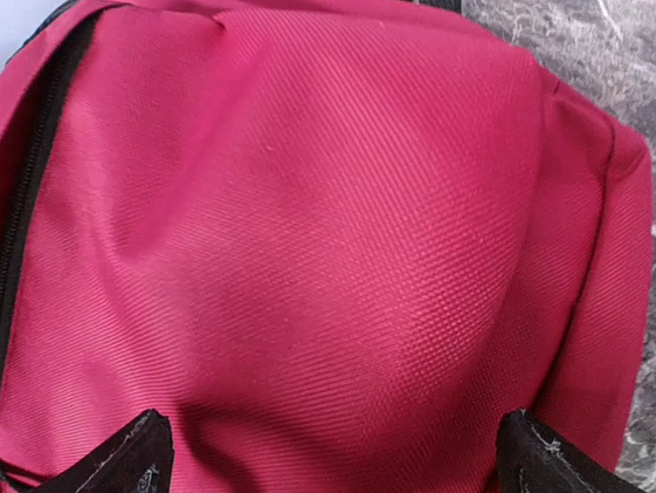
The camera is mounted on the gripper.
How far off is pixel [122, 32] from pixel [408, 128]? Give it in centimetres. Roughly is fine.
They're about 11 centimetres apart.
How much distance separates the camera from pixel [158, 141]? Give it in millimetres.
Approximately 117 millimetres.
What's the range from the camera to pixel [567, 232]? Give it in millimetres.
I'd say 117 millimetres.
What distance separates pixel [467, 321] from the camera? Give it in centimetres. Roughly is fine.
Depth: 8 centimetres.
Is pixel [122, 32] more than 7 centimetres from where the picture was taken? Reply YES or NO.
YES
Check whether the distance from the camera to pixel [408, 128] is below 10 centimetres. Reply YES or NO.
YES
